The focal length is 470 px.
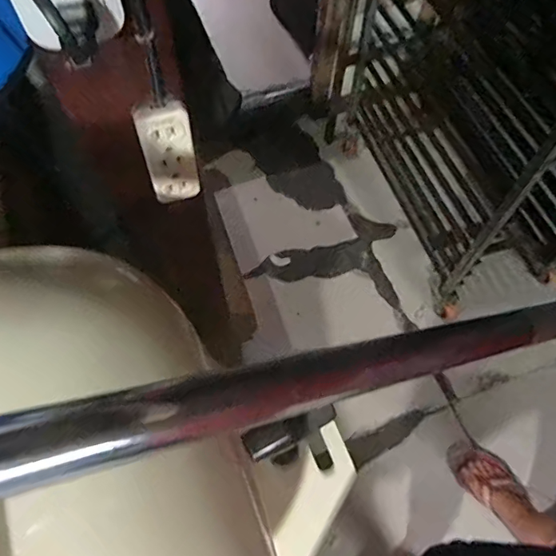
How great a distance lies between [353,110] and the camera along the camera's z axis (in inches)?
63.16

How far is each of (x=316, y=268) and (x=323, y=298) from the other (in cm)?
10.6

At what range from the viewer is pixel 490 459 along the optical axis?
126.2 centimetres

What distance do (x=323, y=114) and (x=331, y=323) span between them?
0.752 metres

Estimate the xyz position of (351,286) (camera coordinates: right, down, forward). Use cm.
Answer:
(23.3, 2.6, 151.1)

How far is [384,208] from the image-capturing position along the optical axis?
5.349 feet

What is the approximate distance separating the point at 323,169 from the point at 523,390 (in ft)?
3.136

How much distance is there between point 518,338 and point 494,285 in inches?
49.42

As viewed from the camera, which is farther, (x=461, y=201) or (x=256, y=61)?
(x=256, y=61)

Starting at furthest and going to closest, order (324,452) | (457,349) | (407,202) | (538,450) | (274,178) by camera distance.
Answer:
(274,178) → (407,202) → (538,450) → (324,452) → (457,349)

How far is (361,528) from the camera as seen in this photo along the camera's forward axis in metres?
1.207

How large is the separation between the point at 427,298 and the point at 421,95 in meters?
0.603

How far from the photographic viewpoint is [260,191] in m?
1.631

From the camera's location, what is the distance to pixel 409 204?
1479mm

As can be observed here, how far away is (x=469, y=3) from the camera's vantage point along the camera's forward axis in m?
1.134

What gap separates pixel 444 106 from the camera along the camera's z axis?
136.4 cm

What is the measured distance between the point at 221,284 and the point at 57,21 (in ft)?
3.223

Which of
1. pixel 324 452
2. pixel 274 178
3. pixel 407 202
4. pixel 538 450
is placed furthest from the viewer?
pixel 274 178

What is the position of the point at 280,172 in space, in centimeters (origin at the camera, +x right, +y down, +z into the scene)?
(0.9, -37.0, 166.5)

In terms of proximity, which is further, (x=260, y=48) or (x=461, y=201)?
(x=260, y=48)

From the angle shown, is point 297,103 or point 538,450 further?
point 297,103

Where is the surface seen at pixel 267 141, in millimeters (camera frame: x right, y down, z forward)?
(-39, -481, 1667)

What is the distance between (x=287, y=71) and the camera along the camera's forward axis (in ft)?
6.656
